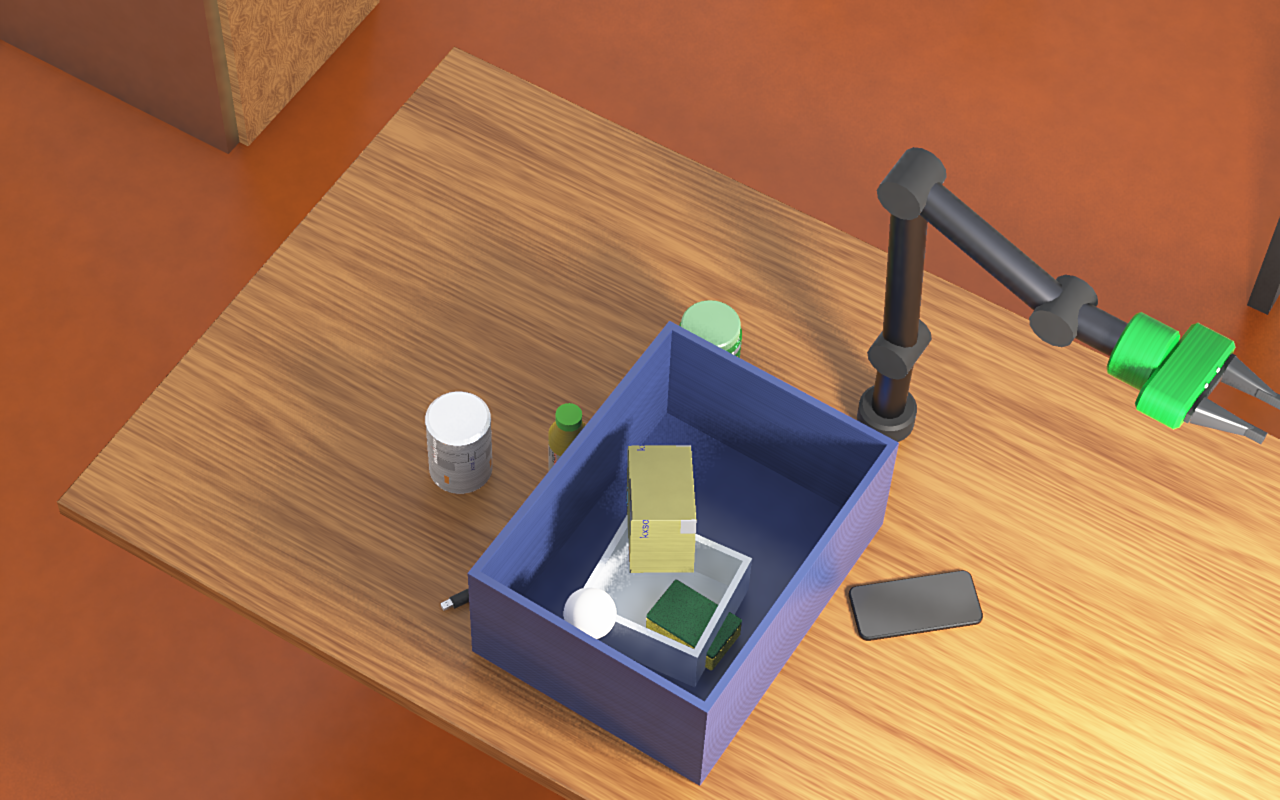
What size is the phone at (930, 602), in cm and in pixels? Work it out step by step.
Actual size: about 14.4 cm
Edges: (853, 614), (977, 596)
Size in pixels = sqrt((977 - 853)^2 + (614 - 596)^2) = 125 px
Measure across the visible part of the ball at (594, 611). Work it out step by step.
Actual size: about 5.5 cm
Edges: (569, 597), (613, 622)
Size in pixels = sqrt((613 - 569)^2 + (622 - 597)^2) = 51 px
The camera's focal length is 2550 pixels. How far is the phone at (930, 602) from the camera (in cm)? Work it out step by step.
Depth = focal length * actual size / size in pixels = 2550 * 14.4 / 125 = 293.8 cm
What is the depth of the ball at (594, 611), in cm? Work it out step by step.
Depth = focal length * actual size / size in pixels = 2550 * 5.5 / 51 = 275.0 cm
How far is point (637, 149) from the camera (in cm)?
326.7
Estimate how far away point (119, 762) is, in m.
3.508
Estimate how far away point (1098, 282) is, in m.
4.024
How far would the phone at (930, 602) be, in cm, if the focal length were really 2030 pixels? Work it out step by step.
Depth = focal length * actual size / size in pixels = 2030 * 14.4 / 125 = 233.9 cm
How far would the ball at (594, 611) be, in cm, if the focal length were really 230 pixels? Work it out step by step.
Depth = focal length * actual size / size in pixels = 230 * 5.5 / 51 = 24.8 cm
